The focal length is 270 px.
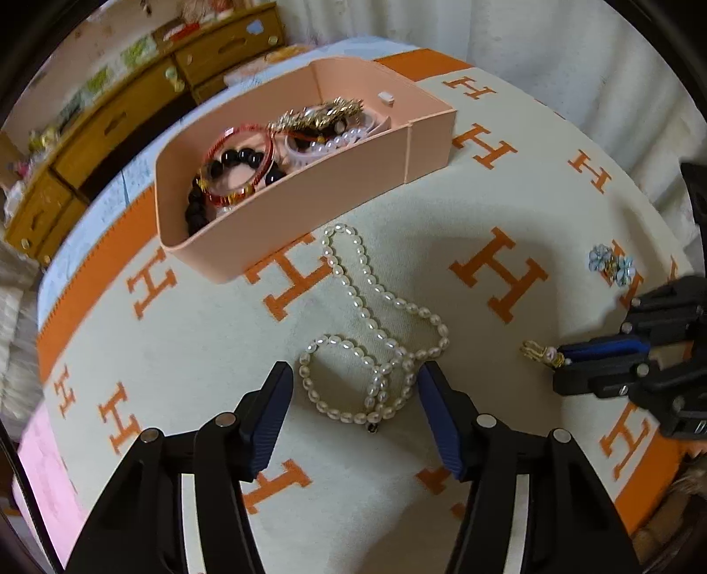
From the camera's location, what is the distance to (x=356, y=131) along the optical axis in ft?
0.535

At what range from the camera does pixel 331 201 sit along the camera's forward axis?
0.142 meters

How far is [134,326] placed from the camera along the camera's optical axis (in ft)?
0.491

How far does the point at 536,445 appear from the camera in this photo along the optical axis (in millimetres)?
62

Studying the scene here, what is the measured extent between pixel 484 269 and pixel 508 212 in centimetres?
4.9

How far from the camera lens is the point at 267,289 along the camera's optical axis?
0.481 ft

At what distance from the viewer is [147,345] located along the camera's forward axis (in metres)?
0.144

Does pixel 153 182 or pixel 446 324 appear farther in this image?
pixel 153 182

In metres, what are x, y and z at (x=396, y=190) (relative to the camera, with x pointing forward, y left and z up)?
(0.160, -0.028, 0.069)

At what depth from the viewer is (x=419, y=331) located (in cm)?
13.1

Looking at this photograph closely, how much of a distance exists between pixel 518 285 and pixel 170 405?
21.7cm

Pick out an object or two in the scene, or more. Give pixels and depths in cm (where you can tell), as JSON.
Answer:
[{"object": "wooden dresser", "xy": [133, 115]}, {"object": "pink box", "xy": [309, 212], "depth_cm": 14.1}, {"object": "white pearl necklace", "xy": [368, 319]}]

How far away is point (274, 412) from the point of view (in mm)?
91

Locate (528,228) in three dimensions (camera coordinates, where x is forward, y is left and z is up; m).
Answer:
(0.143, -0.112, 0.045)

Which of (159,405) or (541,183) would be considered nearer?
(159,405)

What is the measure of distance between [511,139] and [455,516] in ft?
0.876

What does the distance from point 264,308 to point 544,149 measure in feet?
0.837
